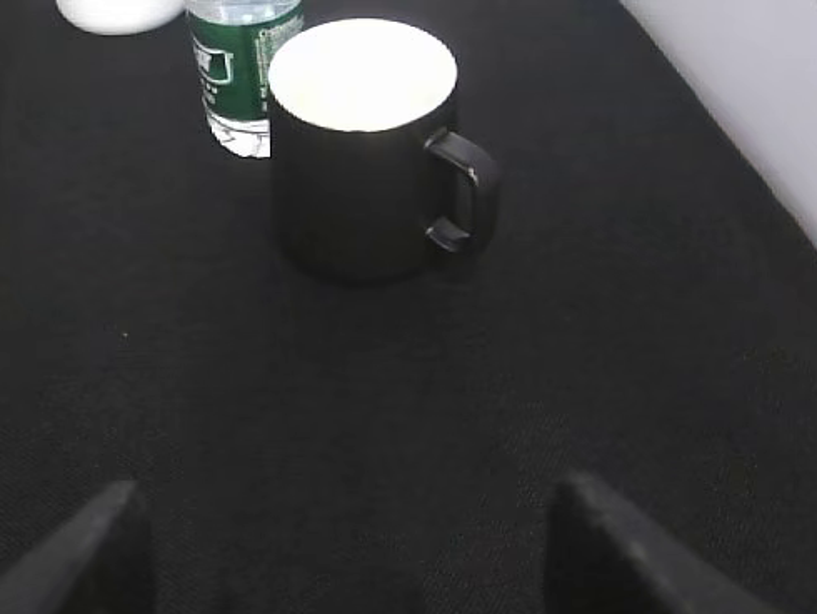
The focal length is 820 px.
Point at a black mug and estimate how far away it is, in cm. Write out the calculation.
Pixel: (367, 150)
Edge pixels: (270, 154), (480, 146)
Span in the image = sqrt((480 - 270)^2 + (154 - 146)^2) = 210 px
Physical span ≈ 8.5 cm
Depth = focal length * physical span / span in the image = 820 * 8.5 / 210 = 33.2 cm
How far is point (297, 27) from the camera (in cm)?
37.9
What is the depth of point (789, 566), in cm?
27.4
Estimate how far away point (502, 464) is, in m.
0.301
